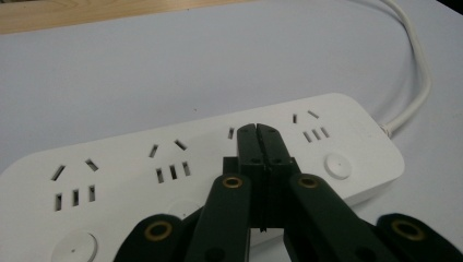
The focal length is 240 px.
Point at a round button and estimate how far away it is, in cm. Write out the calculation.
Pixel: (337, 166)
Edges: (325, 160), (351, 173)
Apparent span = √((351 − 325)² + (173 − 160)²) = 29 px
True span ≈ 1.5 cm
Depth = focal length × true span / apparent span = 240 × 1.5 / 29 = 12.4 cm
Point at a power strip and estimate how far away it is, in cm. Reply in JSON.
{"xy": [81, 190], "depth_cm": 10.3}
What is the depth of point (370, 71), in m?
0.24
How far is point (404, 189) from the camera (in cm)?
16.2
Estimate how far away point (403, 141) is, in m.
0.19
